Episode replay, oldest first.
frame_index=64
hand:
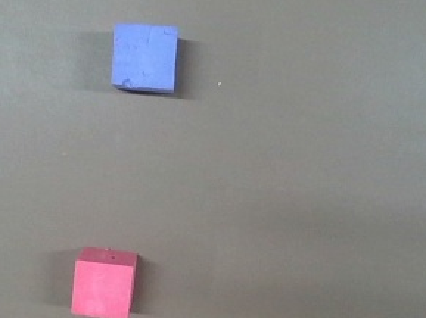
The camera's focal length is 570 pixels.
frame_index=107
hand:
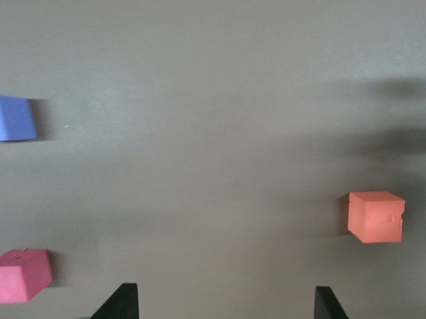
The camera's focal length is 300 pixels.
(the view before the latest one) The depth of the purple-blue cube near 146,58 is 551 mm.
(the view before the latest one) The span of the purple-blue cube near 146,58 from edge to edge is 64 mm.
